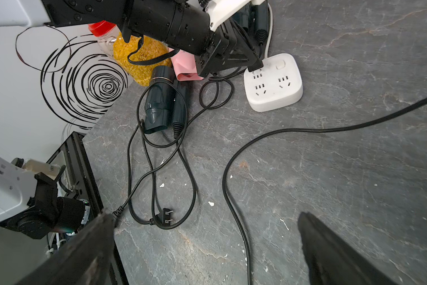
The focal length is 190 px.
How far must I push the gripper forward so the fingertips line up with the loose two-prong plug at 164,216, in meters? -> Still 0.164 m.
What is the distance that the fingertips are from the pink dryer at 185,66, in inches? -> roughly 15.7 in
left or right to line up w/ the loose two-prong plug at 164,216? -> Easy: left.
